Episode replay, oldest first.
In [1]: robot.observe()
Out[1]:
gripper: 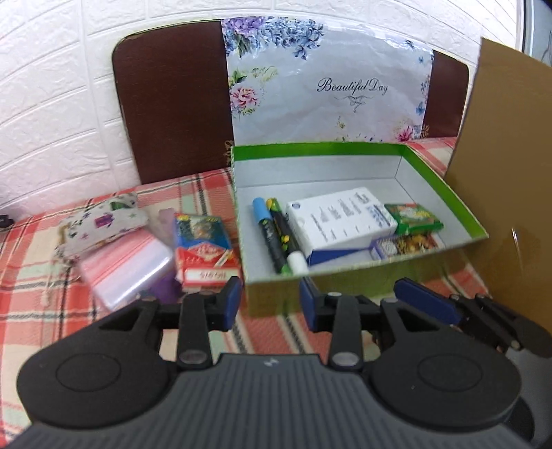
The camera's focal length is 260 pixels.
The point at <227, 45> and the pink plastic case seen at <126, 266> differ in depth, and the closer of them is the pink plastic case seen at <126, 266>.
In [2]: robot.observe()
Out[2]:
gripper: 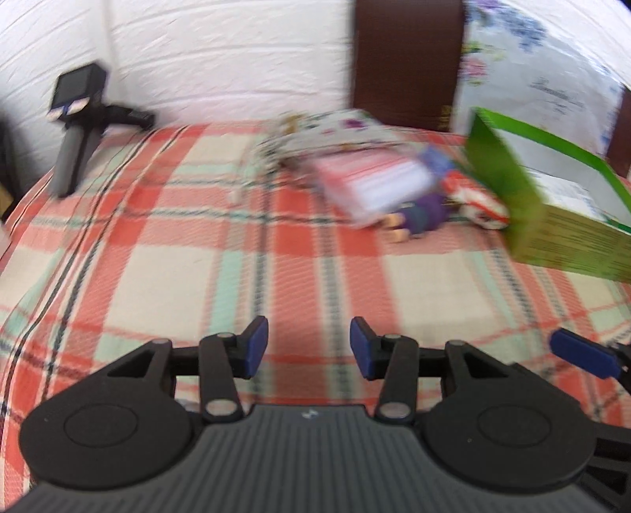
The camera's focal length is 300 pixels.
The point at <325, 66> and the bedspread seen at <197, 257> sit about 335mm from each other.
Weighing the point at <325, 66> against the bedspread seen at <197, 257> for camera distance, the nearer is the bedspread seen at <197, 257>.
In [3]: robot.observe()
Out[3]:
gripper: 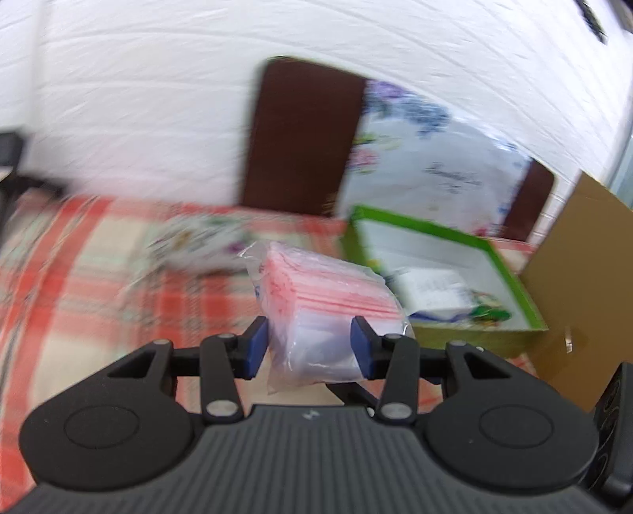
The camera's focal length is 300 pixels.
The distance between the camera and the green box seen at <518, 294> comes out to 373mm.
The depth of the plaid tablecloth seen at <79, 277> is 259mm.
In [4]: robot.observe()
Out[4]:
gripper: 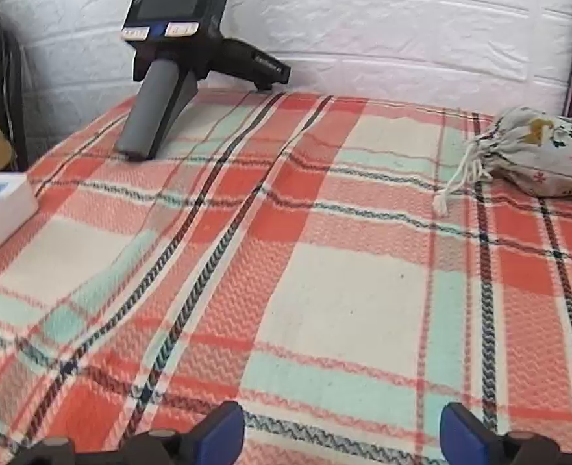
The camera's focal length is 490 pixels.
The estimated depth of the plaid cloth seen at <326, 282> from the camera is 252mm.
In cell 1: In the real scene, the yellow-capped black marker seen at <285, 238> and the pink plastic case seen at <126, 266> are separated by 171mm, point to point.
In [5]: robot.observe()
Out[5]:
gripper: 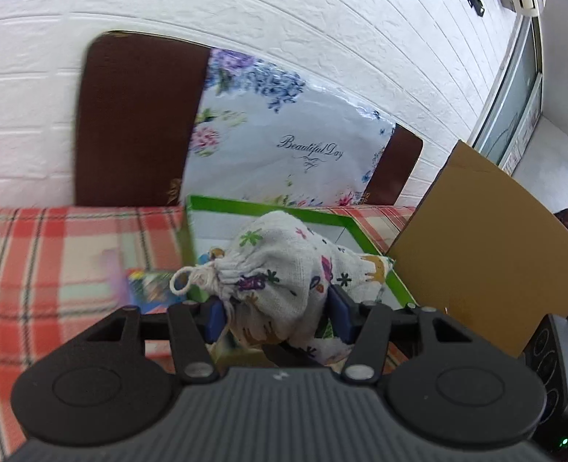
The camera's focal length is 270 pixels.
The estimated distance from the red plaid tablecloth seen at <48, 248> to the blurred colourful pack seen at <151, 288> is 156mm.
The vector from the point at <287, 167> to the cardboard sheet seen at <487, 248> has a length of 365mm.
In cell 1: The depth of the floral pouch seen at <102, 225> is 245mm.
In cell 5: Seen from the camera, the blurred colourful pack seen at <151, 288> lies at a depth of 244mm.
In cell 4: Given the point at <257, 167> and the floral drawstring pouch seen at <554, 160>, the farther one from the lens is the point at <257, 167>.
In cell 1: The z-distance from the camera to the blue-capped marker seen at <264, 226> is 299mm.
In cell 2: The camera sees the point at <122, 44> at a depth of 299mm.
